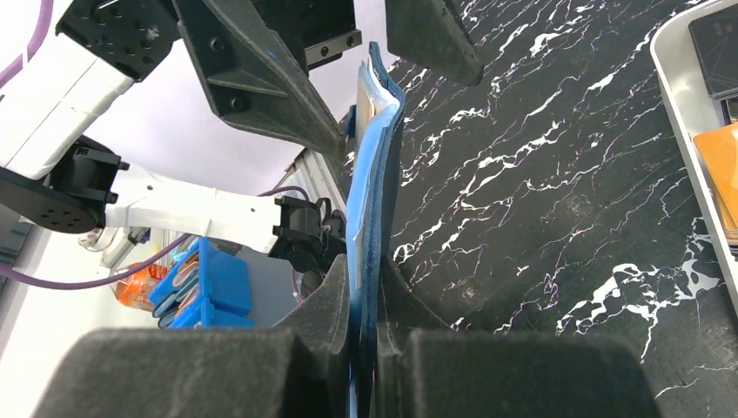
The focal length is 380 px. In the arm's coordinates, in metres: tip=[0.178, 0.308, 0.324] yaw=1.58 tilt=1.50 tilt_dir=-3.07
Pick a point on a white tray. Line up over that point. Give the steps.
White tray: at (687, 102)
Where the gripper would land: (570, 375)
Error right in the image ≈ 0.181 m
Error up in the image ≈ 0.219 m
Image right, in the arm's axes = (cos(yaw), sin(yaw)) = (cos(1.58), sin(1.58)) = (-0.009, 1.000)
Image up, in the arm's axes = (-sin(yaw), cos(yaw)) = (-1.000, -0.009)
Move = error right · image right + error up · image up = 0.181 · (-0.009, 1.000) + 0.219 · (-1.000, -0.009) = (-0.221, 0.179) m
Goal = tip + move = (0.178, 0.308) + (-0.221, 0.179) = (-0.043, 0.487) m
Length of the move = √((-0.221)² + 0.179²) = 0.284 m
Lined up already (within 0.02 m)? 0.284 ≥ 0.02, so no
